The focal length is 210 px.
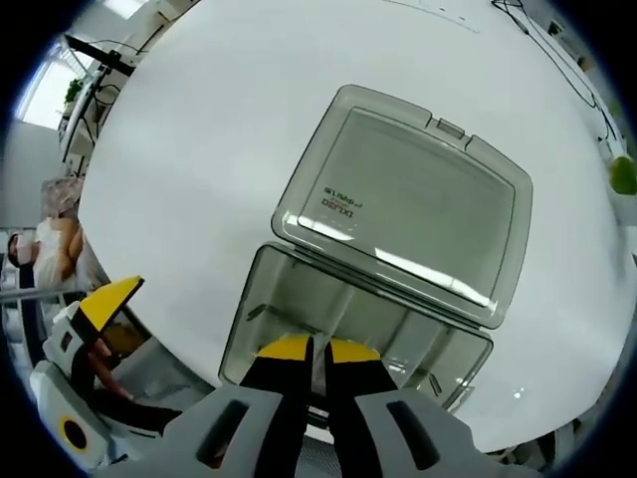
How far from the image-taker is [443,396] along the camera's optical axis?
0.101 meters

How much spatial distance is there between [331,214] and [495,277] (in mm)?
120

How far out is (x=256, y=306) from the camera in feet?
0.448

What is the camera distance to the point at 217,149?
0.170m

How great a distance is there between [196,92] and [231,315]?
26.5 centimetres

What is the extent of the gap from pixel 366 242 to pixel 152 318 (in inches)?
10.60

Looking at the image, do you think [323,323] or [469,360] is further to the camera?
[323,323]

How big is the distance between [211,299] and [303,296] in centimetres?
9.0

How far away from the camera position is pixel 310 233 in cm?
12.1

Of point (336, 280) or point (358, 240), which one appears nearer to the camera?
point (358, 240)

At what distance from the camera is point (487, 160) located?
104 millimetres

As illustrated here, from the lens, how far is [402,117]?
0.114 m

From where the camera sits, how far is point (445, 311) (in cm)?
9.9

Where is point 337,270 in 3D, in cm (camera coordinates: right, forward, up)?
(1.0, 10.8, -1.4)

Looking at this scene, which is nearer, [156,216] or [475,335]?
[475,335]

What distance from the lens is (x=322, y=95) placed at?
0.151 meters

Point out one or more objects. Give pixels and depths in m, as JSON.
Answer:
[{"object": "lid", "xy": [398, 200], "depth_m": 0.118}, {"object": "box", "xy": [254, 299], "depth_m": 0.127}]

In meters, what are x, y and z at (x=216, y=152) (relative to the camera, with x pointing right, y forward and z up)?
(-0.098, 0.170, 0.086)
